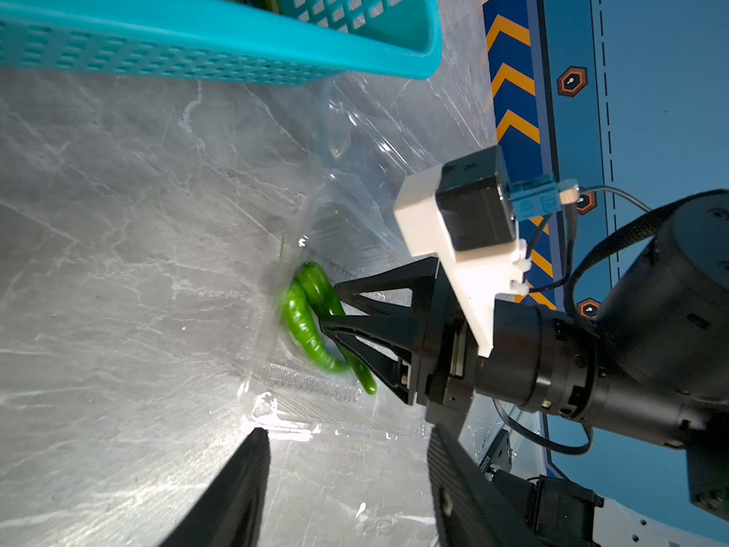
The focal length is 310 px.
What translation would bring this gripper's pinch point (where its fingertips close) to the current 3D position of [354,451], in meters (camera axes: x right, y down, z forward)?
(-0.006, 0.100, 0.180)

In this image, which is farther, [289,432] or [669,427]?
[289,432]

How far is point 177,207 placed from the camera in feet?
0.568

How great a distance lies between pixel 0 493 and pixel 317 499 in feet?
0.612

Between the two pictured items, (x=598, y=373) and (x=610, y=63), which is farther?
(x=610, y=63)

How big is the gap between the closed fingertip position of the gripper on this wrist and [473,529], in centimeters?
3.8

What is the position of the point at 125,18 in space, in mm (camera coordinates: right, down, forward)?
(-58, -58, 71)

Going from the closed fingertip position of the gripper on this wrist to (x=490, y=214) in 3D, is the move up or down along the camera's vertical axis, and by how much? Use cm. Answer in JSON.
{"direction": "up", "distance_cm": 7.1}

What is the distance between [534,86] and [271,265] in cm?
61.7

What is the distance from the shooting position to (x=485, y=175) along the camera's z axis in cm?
12.2

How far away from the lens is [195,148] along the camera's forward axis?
18.0 cm

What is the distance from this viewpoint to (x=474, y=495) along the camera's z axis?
0.071 meters

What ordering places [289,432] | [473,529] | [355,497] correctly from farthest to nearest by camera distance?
[355,497], [289,432], [473,529]

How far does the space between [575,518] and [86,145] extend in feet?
1.851

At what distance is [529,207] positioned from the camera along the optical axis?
132 mm

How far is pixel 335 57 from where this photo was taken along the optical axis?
12.3cm

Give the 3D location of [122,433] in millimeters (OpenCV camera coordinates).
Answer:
(-124, 77, 152)

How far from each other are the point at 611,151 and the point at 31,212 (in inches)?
28.21

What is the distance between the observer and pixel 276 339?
21.9 centimetres

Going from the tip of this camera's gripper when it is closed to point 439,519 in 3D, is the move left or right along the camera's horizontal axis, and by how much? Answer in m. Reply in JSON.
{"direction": "right", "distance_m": 0.025}

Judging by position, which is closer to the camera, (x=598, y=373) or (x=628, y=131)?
(x=598, y=373)

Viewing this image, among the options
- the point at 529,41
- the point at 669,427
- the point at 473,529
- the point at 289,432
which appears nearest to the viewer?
the point at 473,529

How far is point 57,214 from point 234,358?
114 millimetres

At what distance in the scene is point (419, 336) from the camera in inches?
7.41

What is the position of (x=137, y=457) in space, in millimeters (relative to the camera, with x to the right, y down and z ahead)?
(-119, 90, 157)

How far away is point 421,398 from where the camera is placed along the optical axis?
0.198 metres

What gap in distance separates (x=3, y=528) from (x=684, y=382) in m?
0.293
